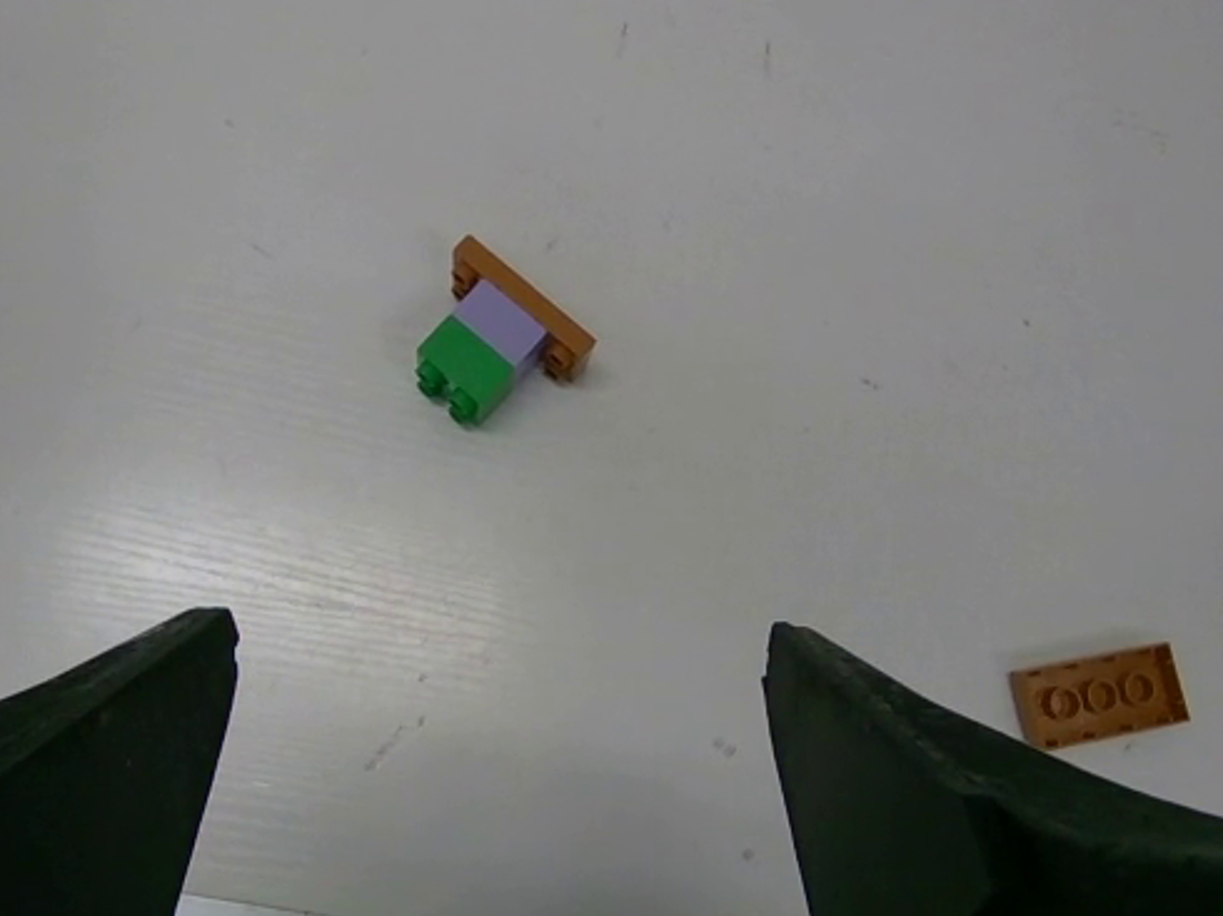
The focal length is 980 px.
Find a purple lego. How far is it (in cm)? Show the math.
Position in the image: (487, 310)
Edges: (469, 291), (538, 363)
Size in pixels = sqrt((538 - 469)**2 + (363 - 291)**2) = 100 px
Physical size ~ 3.7 cm
Distance = focal length * physical size / size in pixels = 980 * 3.7 / 100 = 36.3 cm
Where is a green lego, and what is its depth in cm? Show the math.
Position in the image: (465, 373)
Edges: (425, 339), (497, 405)
Size in pixels = sqrt((497 - 425)**2 + (405 - 339)**2) = 98 px
Physical size ~ 3.5 cm
Distance = focal length * physical size / size in pixels = 980 * 3.5 / 98 = 35.0 cm
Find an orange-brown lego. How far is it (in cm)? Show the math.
Position in the image: (1114, 695)
Edges: (1092, 658), (1107, 736)
Size in pixels = sqrt((1107 - 1092)**2 + (736 - 658)**2) = 79 px
Physical size ~ 3.1 cm
Distance = focal length * physical size / size in pixels = 980 * 3.1 / 79 = 38.5 cm
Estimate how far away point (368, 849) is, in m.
0.36
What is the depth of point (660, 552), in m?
0.38
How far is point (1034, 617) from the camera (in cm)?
39.2
